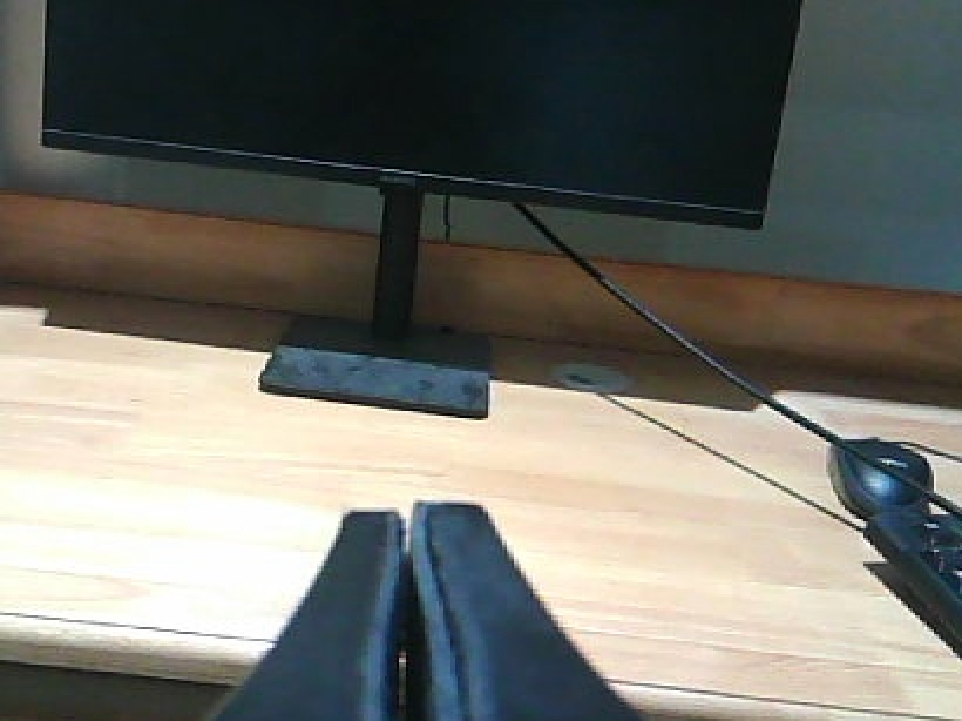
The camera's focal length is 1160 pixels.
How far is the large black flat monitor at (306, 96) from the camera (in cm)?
87.7
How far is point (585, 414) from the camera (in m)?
0.883
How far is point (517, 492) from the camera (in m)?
0.742
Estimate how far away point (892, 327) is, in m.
1.052
